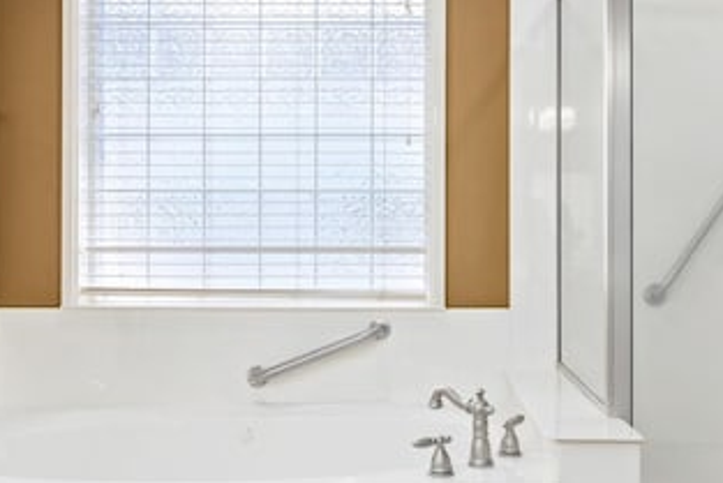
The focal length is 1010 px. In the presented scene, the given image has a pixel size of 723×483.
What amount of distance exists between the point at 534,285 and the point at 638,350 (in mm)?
865

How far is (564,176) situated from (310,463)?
1176 millimetres

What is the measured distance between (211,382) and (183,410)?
0.46 feet

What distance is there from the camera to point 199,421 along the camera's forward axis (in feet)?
10.3

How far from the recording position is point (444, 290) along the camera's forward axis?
331 centimetres

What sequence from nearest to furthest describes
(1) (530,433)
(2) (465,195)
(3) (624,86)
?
1. (3) (624,86)
2. (1) (530,433)
3. (2) (465,195)

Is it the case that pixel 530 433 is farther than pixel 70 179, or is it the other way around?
pixel 70 179

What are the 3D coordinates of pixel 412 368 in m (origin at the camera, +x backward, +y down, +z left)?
(-3.31, 0.42, -0.17)

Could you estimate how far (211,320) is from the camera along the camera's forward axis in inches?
132

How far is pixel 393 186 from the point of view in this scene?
3.37 metres

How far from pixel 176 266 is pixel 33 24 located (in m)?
0.93

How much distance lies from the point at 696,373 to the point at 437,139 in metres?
1.19

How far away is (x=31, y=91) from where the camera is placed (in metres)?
3.42

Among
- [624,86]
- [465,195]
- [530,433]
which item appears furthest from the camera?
[465,195]

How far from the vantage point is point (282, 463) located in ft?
10.3

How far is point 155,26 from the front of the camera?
3427 millimetres

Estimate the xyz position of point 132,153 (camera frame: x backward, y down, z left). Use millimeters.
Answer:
(-3441, -294, 761)

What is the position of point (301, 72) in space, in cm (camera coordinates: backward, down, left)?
(-338, -56, 20)

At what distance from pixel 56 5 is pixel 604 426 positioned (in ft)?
7.48

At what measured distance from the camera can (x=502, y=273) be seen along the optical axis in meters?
3.30

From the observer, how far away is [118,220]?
3447 mm

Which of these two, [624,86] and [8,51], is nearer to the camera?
[624,86]

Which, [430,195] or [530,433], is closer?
[530,433]
